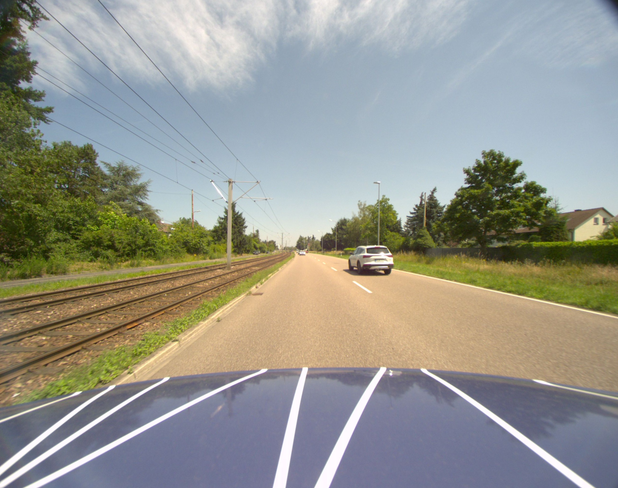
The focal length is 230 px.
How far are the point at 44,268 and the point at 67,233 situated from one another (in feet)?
34.0

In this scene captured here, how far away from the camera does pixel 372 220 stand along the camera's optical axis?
56724mm

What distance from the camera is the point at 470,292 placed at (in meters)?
8.81

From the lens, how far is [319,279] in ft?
43.9

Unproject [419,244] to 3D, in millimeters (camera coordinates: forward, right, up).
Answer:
(35608, 16857, -77)

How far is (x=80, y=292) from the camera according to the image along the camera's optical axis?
8.68m

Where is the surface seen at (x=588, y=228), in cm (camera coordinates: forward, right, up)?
(4131, 4896, 258)

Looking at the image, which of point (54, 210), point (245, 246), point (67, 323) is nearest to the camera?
point (67, 323)

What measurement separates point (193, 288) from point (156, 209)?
39.5m

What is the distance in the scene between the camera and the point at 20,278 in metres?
12.8

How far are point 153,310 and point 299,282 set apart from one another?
674cm

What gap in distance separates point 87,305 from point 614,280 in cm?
1869

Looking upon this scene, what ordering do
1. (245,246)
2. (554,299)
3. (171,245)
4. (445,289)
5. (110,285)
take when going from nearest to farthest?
(554,299)
(445,289)
(110,285)
(171,245)
(245,246)

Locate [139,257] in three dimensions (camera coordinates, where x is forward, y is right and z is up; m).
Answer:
(22.04, -16.40, -1.30)

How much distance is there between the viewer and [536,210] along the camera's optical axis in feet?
59.6

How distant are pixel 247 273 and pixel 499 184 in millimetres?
22126

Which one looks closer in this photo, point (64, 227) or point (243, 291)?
point (243, 291)

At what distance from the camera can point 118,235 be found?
21.9m

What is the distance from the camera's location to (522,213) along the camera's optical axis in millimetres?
17690

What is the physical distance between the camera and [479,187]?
23.3m

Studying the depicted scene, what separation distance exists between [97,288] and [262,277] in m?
7.51

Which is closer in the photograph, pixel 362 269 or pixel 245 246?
pixel 362 269
